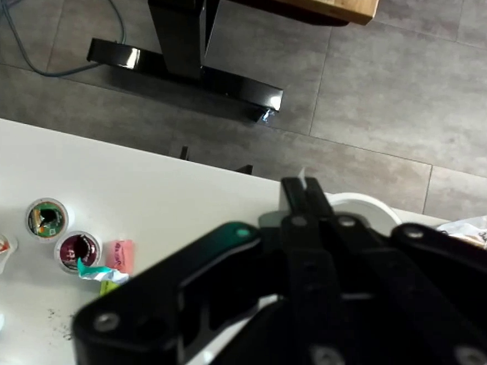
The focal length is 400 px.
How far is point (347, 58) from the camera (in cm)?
143.2
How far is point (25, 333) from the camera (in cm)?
48.8
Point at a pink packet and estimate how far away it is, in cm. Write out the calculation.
Location: (119, 248)
Endpoints: (119, 270), (120, 240)
Span in the image = sqrt((120 - 119)**2 + (270 - 240)**2) = 30 px
Actual span ~ 3.7 cm
Depth = focal length * actual span / span in the image = 400 * 3.7 / 30 = 49.3 cm
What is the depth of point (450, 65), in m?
1.454
